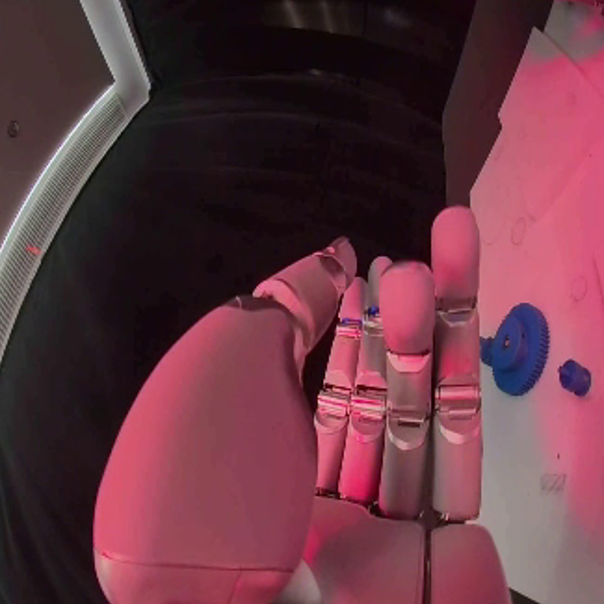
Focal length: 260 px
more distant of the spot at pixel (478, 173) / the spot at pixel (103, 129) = The spot at pixel (103, 129)
